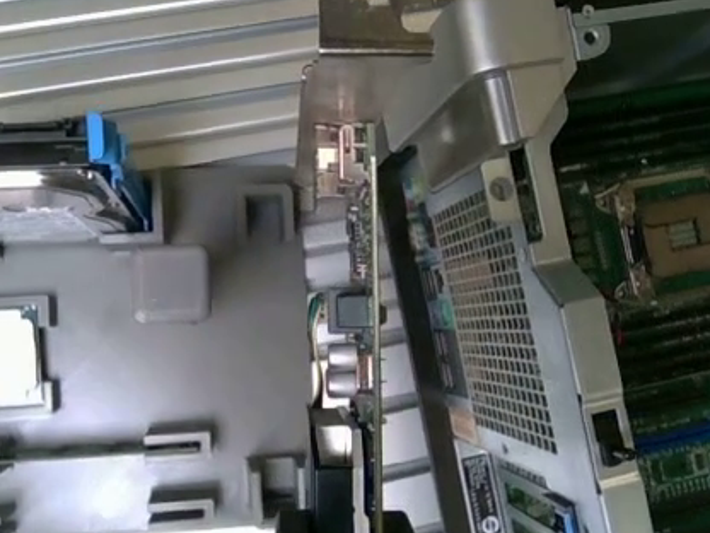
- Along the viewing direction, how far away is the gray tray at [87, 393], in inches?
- ~14.3 inches.
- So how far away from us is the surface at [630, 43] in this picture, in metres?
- ~0.306 metres.
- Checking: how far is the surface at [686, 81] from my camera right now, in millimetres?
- ~429 millimetres.
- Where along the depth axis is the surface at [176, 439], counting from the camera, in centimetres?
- ~35.1 centimetres.
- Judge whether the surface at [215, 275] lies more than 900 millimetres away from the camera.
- No.
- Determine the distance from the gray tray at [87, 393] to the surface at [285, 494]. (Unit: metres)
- ~0.124 metres.
